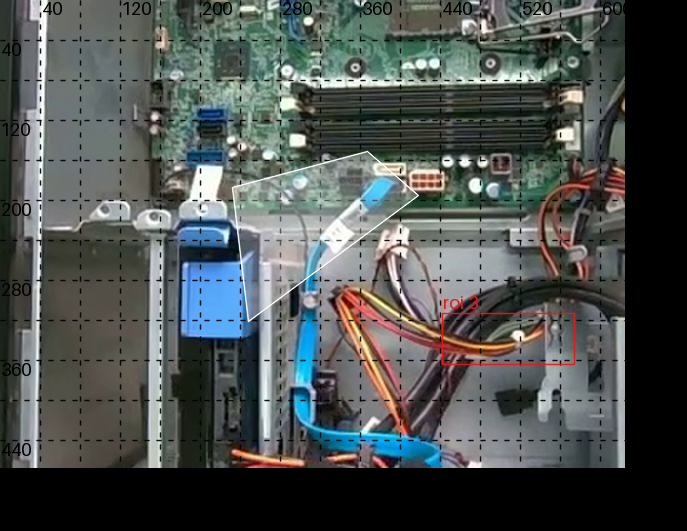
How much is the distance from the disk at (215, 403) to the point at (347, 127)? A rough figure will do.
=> approx 186 millimeters
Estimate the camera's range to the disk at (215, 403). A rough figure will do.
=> Estimated at 223 millimeters.
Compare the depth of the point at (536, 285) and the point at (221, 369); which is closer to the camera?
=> the point at (221, 369)
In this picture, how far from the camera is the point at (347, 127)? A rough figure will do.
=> Close to 354 millimeters.
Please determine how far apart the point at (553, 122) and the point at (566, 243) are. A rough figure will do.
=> It comes to 64 millimeters.
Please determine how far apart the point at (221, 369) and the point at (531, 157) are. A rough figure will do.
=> 214 millimeters
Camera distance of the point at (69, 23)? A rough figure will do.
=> Somewhere near 294 millimeters.
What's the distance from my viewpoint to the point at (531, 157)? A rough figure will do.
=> 345 millimeters, roughly.
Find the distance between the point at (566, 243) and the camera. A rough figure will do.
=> It's 323 millimeters away.
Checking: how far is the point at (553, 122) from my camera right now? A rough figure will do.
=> That's 331 millimeters.
